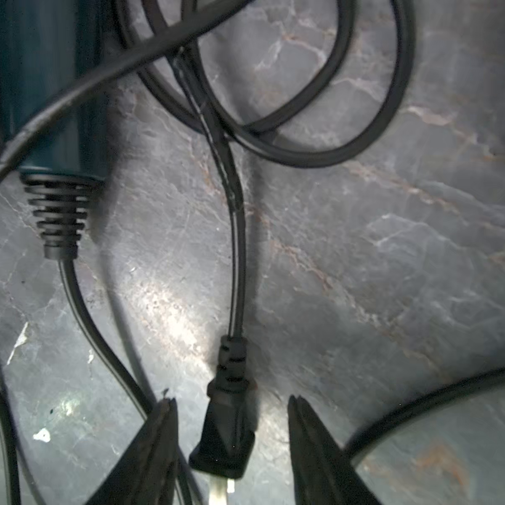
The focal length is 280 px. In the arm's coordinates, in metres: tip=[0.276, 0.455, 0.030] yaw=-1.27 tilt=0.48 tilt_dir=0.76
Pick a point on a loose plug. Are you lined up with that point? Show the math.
Loose plug: at (224, 441)
Spot straight below the gripper: (234, 412)
Error right in the image ≈ -0.003 m
Error up in the image ≈ -0.007 m
Image right, in the arm's axes = (cos(yaw), sin(yaw)) = (cos(-1.27), sin(-1.27)) = (0.296, -0.955)
Image up, in the arm's axes = (-sin(yaw), cos(yaw)) = (0.955, 0.296)
Move = error right × image right + error up × image up = -0.003 × (0.296, -0.955) + (-0.007) × (0.955, 0.296) = (-0.008, 0.001) m
Goal = tip + move = (0.276, 0.455) + (-0.008, 0.001) = (0.268, 0.456) m
Length of the move = √((-0.008)² + 0.001²) = 0.008 m
Lined up (within 0.02 m)? 0.008 < 0.02, so yes
